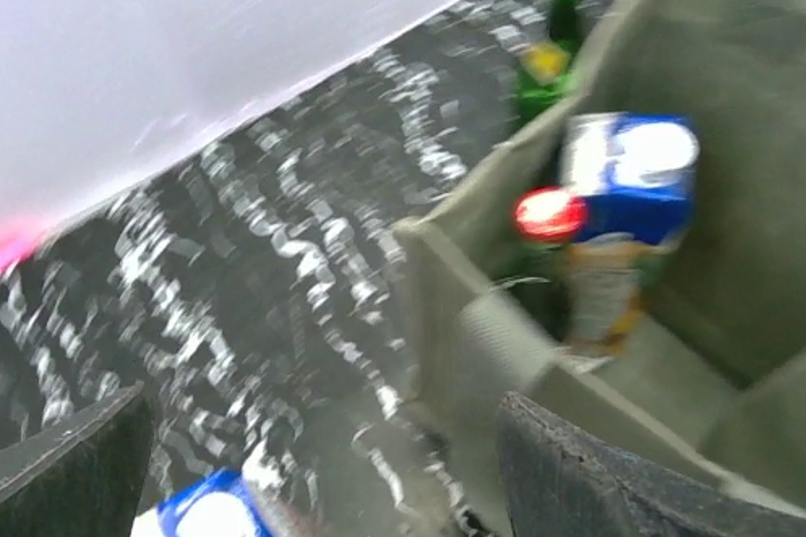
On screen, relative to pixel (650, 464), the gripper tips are higher.
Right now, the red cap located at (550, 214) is 18.0 cm from the gripper tips.
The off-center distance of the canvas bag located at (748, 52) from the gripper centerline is 21.6 cm right.
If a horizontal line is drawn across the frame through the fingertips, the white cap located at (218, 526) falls below it.
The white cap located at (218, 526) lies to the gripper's left.
